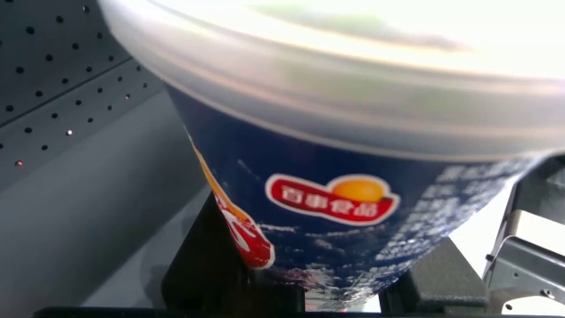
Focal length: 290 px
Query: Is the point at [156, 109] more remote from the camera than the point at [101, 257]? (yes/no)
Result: Yes
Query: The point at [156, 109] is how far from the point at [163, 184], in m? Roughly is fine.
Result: Approximately 0.11m.
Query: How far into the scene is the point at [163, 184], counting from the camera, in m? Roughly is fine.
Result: About 0.27m.
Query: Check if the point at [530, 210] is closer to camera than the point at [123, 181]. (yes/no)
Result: No
